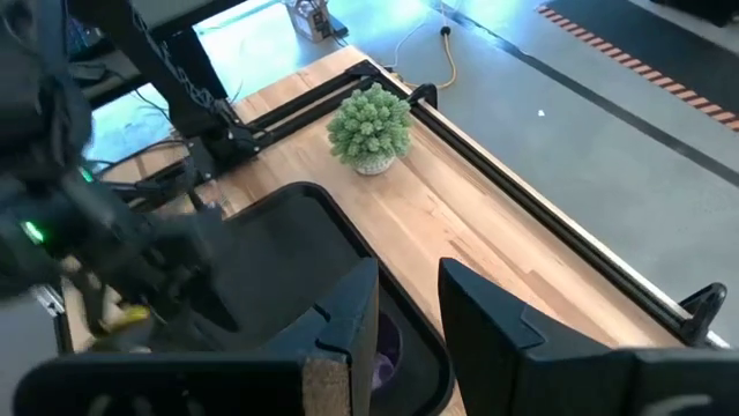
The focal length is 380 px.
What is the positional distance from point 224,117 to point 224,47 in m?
2.237

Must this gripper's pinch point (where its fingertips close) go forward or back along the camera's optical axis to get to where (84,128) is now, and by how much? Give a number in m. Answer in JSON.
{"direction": "forward", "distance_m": 0.180}

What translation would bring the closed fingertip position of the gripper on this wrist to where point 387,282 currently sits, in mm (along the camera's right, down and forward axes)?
(5, 95, 469)

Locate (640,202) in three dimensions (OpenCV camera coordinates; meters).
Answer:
(1.098, -0.025, 1.551)

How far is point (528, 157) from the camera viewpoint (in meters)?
1.752

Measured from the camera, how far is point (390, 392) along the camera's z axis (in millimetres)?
502

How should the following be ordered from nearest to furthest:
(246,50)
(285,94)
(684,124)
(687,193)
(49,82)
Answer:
(49,82), (285,94), (687,193), (684,124), (246,50)

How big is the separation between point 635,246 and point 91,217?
5.560 feet

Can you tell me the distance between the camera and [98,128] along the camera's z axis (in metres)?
0.897

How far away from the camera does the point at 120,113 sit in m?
0.920

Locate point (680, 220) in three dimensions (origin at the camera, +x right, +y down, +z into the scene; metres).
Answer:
(1.216, 0.045, 1.487)

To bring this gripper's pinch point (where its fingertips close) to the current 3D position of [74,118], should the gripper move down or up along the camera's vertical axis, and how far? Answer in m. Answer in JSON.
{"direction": "up", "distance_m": 0.088}

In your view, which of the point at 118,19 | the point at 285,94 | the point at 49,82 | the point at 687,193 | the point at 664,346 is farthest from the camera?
the point at 687,193

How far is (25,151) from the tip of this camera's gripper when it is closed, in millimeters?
310

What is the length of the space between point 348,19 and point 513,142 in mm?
1554

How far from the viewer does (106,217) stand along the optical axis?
296 millimetres

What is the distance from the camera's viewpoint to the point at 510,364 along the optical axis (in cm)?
6.2

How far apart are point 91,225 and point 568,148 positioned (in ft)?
6.128

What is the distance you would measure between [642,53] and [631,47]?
0.071 metres

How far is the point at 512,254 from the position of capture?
1.942 ft

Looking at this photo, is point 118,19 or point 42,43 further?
point 118,19

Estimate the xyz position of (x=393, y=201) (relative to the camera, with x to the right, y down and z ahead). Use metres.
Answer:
(0.029, -0.013, 0.675)

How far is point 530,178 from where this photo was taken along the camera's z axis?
66.27 inches

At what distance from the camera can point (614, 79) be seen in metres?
1.966

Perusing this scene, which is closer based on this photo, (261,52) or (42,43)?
(42,43)

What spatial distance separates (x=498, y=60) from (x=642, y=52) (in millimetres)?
770

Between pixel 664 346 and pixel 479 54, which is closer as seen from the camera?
pixel 664 346
